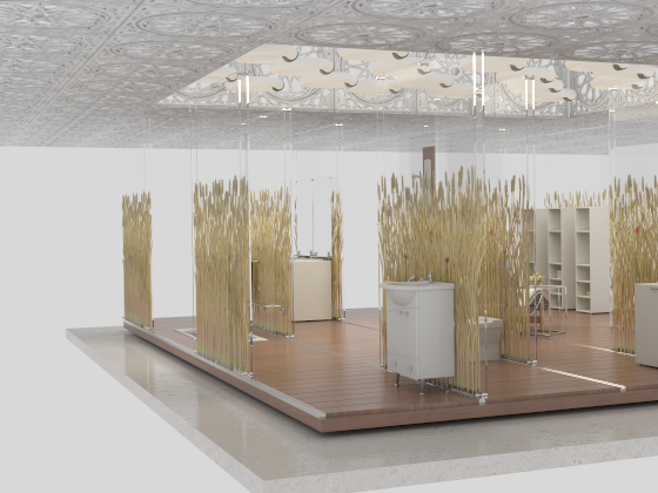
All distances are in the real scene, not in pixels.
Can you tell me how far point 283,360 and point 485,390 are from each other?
2809mm

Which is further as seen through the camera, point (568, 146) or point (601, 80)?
point (568, 146)

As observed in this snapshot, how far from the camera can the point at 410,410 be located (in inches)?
292

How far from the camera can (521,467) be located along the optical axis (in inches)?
261

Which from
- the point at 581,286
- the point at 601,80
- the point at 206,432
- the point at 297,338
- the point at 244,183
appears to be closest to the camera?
the point at 206,432

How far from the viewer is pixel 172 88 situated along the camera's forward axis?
11394 mm

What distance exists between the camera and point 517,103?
937 centimetres

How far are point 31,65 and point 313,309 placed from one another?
216 inches

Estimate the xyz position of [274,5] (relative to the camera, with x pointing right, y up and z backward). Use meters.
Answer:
(-0.37, 1.63, -7.06)

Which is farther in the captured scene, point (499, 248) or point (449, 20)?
point (499, 248)

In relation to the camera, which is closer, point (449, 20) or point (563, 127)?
point (449, 20)

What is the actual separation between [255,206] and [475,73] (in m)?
5.66

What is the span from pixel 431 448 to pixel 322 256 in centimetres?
756

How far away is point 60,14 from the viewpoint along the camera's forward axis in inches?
290

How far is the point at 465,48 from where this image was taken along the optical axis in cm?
765

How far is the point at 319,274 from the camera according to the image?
1384cm

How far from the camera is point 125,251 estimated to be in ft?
46.8

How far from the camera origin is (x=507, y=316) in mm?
9626

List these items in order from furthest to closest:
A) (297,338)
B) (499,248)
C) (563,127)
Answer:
(563,127) > (297,338) > (499,248)

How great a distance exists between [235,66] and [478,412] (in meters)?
7.29

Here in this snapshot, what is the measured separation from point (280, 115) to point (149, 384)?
3.64 meters

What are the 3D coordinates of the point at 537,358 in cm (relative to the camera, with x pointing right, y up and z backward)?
(197, -106, -979)

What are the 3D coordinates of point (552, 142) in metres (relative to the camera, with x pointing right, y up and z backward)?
(3.38, 1.57, -15.59)
